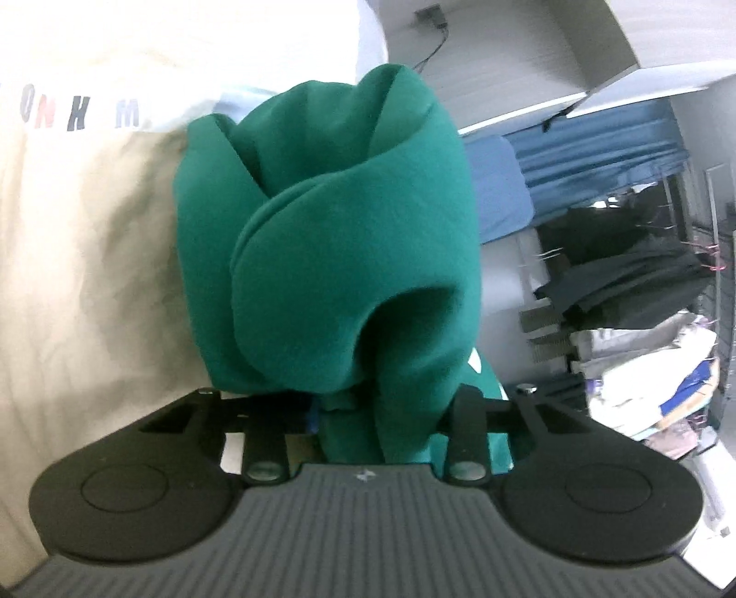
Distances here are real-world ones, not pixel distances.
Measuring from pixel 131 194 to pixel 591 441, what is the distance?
0.642 ft

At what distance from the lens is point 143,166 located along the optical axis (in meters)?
0.14

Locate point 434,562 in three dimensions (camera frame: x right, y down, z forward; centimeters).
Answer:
(1.0, 4.1, 3.9)

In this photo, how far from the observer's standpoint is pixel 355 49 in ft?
0.95

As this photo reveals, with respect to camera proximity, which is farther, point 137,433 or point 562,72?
point 562,72

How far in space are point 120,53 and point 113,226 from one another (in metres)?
0.09

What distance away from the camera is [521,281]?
2.02 m

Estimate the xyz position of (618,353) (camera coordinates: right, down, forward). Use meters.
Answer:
(1.157, 0.293, 1.253)

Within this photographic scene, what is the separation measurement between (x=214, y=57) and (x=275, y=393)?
203 mm

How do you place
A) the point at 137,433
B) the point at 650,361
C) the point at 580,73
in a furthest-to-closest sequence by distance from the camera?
the point at 650,361 > the point at 580,73 > the point at 137,433

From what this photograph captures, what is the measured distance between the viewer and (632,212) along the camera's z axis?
4.377ft

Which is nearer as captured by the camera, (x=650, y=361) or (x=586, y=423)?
(x=586, y=423)

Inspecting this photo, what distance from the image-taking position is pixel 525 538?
40 mm

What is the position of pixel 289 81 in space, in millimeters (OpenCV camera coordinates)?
(-62, -165, 229)

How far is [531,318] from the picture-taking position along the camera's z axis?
1.90 meters

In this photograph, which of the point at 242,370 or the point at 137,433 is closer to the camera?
the point at 137,433

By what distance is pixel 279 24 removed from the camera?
192 millimetres

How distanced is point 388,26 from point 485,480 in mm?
1304

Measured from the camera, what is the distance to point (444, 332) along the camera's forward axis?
0.08m

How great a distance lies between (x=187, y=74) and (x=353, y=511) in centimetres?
22.0

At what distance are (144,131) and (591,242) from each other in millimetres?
1780

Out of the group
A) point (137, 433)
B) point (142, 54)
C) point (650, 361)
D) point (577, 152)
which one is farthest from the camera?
point (577, 152)

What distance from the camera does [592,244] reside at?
1.42m
